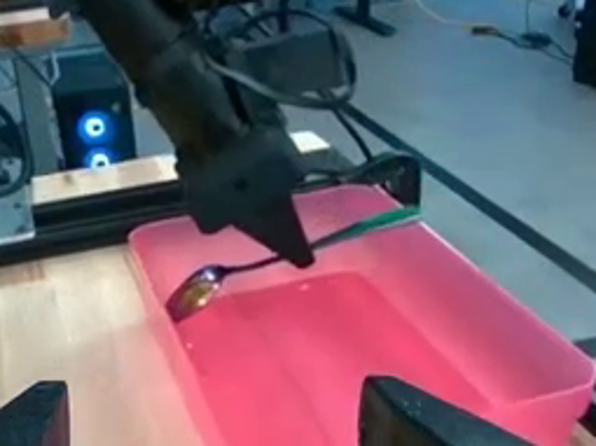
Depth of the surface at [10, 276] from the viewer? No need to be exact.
Around 61 centimetres
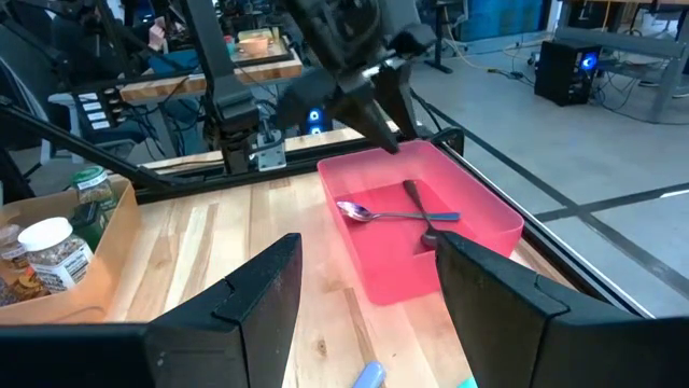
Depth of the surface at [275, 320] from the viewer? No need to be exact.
Around 8 centimetres
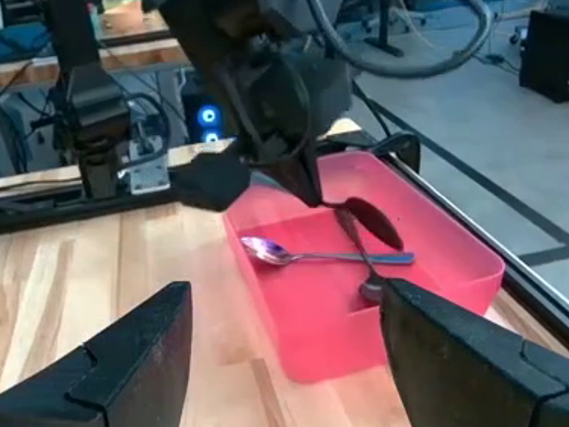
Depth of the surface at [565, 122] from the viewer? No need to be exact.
Around 297 centimetres
